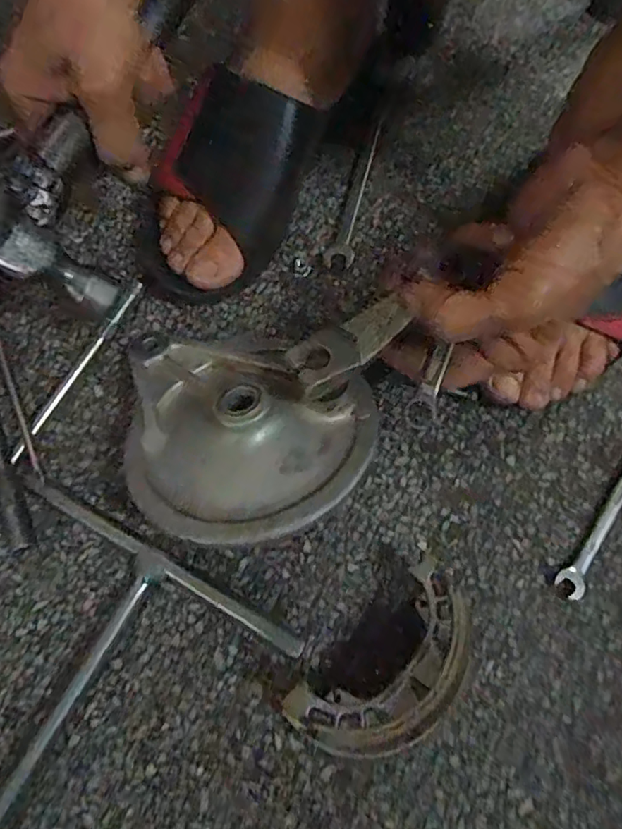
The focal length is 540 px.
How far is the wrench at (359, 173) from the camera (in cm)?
37.9
